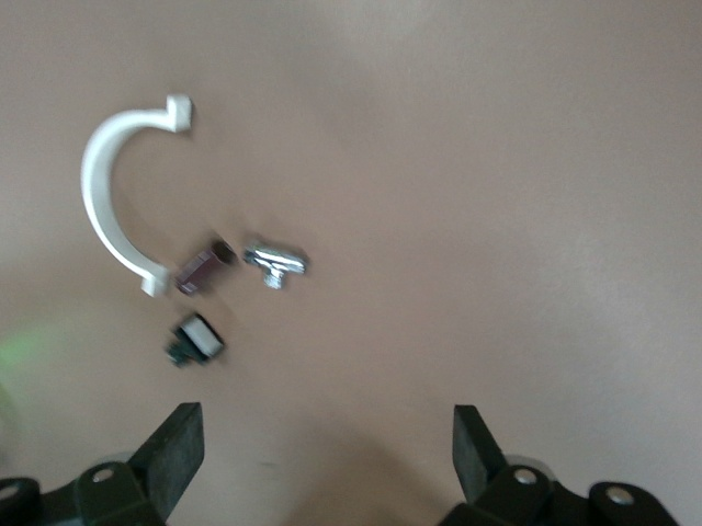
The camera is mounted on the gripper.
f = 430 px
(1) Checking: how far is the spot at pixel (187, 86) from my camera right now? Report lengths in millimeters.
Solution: 388
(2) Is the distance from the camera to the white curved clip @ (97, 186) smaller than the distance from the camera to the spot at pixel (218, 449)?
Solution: yes
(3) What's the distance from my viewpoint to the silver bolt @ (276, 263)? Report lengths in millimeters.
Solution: 403
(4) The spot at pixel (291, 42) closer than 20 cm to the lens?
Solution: no
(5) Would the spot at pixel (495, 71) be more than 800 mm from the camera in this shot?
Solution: no
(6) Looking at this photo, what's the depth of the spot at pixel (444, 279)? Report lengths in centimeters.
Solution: 38.9
